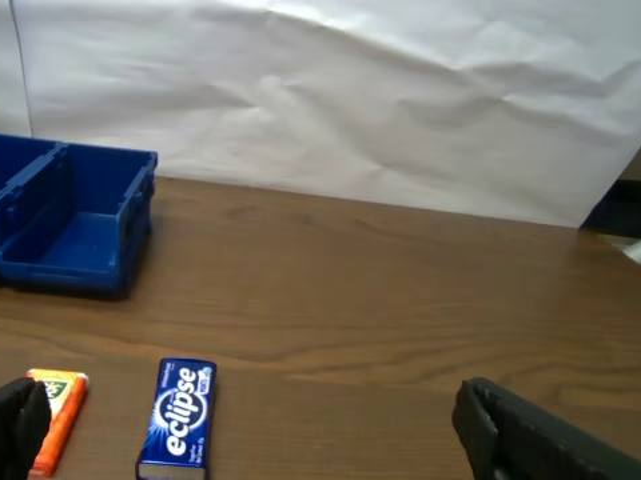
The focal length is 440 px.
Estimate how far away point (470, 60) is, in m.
0.510
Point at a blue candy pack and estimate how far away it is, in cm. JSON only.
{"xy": [174, 455], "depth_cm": 23.3}
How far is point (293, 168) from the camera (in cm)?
58.2
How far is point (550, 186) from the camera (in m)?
0.599
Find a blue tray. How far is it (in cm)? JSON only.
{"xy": [23, 207], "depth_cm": 36.3}
